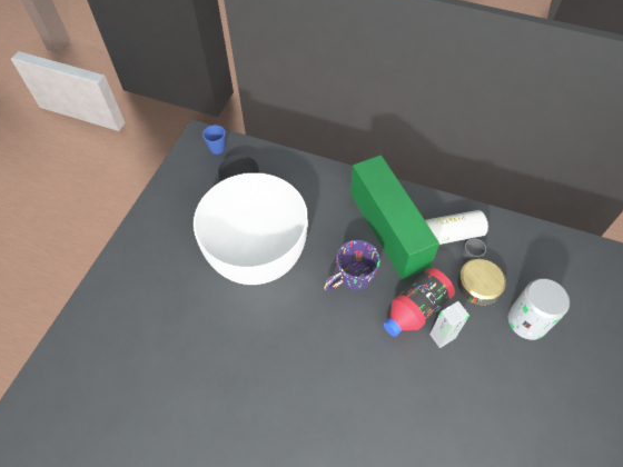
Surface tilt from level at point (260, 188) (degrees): 84 degrees
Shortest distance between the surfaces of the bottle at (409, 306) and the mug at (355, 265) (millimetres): 57 millimetres
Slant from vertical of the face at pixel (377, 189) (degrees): 89 degrees
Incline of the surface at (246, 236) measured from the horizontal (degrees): 0 degrees
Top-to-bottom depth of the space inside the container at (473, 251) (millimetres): 20 millimetres
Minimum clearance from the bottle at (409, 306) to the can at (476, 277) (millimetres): 27 millimetres
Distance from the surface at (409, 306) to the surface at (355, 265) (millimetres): 159 millimetres
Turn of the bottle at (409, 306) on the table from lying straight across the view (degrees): 42 degrees
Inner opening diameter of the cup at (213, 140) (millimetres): 45 millimetres
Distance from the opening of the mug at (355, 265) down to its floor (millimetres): 64 millimetres
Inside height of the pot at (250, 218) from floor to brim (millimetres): 86 millimetres
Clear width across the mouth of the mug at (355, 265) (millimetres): 75 millimetres
